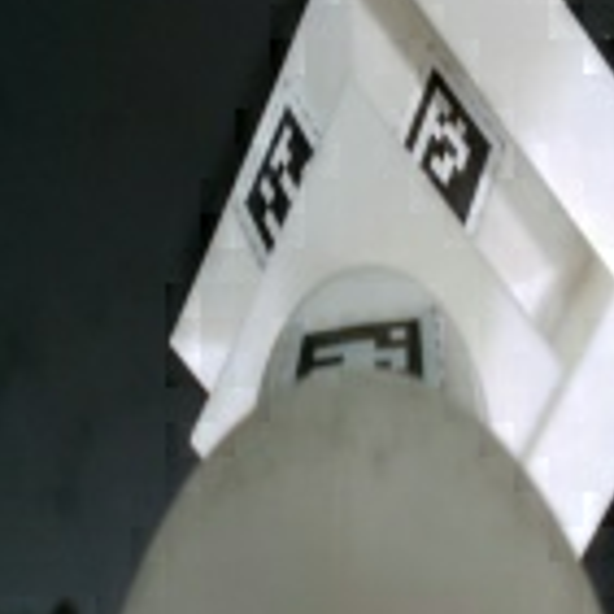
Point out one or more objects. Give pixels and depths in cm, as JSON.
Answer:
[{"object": "bulb", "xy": [341, 594], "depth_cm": 6.7}]

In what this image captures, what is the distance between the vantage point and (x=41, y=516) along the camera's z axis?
0.730ft

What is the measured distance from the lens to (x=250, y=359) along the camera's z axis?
145 mm

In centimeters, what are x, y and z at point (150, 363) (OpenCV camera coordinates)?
(-4.7, 1.0, 21.2)

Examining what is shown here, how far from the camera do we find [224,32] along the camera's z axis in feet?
0.643

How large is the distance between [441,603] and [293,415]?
0.058ft

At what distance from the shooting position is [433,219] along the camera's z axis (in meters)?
0.137

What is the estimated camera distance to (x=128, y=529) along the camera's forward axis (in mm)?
220

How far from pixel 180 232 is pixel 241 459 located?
5.45 inches

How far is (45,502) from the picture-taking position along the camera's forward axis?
0.727ft

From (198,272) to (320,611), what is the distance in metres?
0.144

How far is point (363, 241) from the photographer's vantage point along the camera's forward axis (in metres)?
0.139

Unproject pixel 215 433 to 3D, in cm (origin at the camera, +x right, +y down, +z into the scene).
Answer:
(-1.9, 1.5, 14.8)

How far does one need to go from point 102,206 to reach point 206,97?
0.037m

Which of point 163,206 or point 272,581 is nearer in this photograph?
point 272,581

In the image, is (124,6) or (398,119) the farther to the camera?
(124,6)

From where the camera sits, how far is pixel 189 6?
19.6 centimetres

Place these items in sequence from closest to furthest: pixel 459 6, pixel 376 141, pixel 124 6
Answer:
pixel 376 141
pixel 459 6
pixel 124 6
